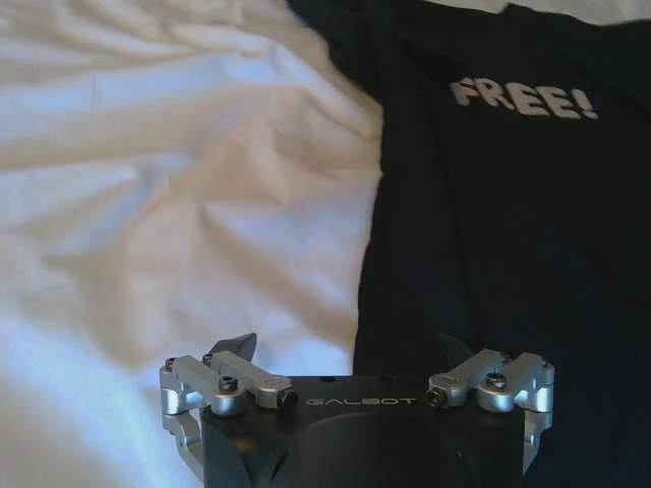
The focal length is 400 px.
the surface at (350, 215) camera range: 29cm
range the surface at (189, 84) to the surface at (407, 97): 19cm
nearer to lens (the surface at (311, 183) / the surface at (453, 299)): the surface at (453, 299)
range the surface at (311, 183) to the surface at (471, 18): 41cm
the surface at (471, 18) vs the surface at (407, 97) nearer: the surface at (407, 97)
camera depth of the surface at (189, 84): 35cm
